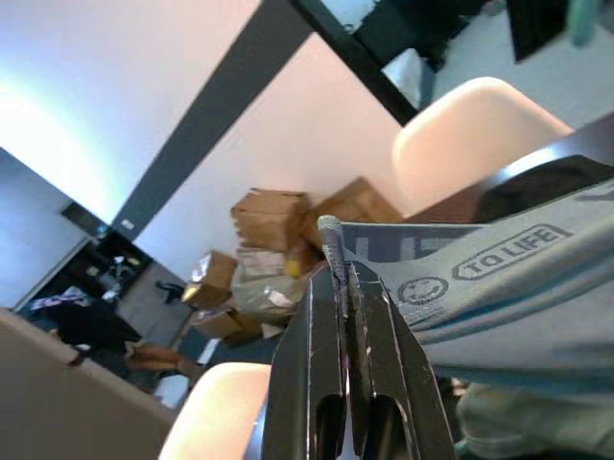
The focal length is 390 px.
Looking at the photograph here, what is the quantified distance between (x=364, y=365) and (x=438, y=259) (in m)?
0.074

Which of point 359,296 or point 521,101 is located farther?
point 521,101

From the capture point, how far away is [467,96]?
2.367 ft

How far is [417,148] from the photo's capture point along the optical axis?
79.7 centimetres

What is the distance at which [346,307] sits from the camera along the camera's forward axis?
3.51 inches

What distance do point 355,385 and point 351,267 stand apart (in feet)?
0.107

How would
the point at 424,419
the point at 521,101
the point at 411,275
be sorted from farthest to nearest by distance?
the point at 521,101 > the point at 411,275 > the point at 424,419

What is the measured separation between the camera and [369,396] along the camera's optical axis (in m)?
0.067

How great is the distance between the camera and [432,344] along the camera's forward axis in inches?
3.98

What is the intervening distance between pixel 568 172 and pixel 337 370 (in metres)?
0.498

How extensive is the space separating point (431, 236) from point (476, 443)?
0.245m

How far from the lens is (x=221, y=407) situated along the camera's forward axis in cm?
78.1

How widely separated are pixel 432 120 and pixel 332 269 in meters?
0.745

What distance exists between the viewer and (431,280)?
127mm

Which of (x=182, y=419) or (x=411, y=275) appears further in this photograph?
(x=182, y=419)

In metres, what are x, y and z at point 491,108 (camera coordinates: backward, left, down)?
(-0.706, -0.331, -0.219)

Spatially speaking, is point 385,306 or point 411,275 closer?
point 385,306

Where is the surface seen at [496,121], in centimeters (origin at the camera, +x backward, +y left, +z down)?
(-70.8, -34.1, -19.8)

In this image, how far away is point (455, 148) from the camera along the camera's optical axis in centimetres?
76.0

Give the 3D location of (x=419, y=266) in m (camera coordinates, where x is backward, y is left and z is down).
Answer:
(-0.134, -0.038, 0.013)

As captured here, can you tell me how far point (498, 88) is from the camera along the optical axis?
68.9 cm

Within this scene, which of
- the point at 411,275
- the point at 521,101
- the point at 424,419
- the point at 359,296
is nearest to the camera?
the point at 424,419
